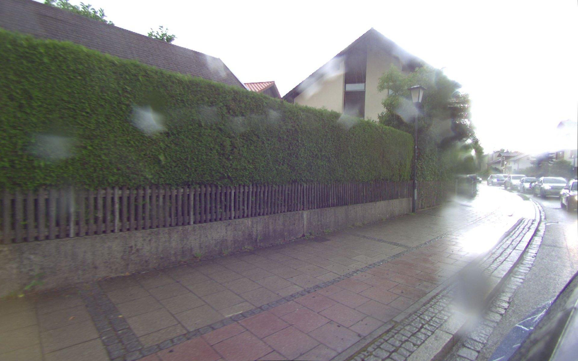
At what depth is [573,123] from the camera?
4730cm

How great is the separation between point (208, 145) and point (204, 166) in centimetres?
31

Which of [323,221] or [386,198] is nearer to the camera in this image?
[323,221]

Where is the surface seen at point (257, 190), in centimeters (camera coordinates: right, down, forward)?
(-48, 22, 527)

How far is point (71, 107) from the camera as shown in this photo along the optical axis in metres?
3.32

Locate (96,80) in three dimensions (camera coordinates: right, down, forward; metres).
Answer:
(-2.20, -1.08, 3.49)

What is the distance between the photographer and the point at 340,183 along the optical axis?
278 inches

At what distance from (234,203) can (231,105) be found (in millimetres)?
1564

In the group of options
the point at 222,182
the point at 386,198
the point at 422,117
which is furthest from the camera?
the point at 422,117

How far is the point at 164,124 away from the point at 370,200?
19.1ft

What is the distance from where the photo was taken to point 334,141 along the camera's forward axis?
22.2 feet

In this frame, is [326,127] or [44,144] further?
[326,127]

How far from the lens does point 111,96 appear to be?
141 inches

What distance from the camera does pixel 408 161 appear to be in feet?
31.1

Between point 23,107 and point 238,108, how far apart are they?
2.68m

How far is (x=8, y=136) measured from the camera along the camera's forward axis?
2980 millimetres

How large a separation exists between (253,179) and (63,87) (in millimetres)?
2839

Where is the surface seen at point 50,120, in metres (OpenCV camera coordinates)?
(-2.50, -0.58, 3.19)

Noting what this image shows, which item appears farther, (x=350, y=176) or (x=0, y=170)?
(x=350, y=176)

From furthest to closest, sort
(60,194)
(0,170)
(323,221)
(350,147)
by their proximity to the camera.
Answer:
(350,147) > (323,221) > (60,194) > (0,170)

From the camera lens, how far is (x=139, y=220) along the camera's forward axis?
3873 millimetres

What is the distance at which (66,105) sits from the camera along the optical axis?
328cm

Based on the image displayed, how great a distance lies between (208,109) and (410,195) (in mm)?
7945
